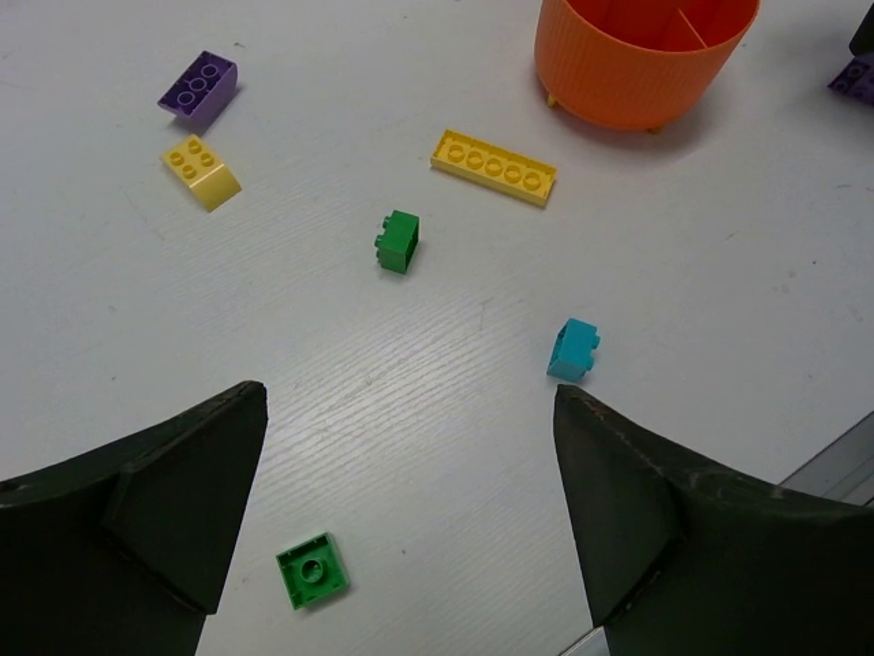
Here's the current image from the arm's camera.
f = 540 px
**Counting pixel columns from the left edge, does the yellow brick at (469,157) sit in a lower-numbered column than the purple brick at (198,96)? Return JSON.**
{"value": "no"}

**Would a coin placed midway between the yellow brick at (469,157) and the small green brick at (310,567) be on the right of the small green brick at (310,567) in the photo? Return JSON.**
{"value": "yes"}

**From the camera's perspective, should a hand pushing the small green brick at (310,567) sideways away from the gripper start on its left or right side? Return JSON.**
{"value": "right"}

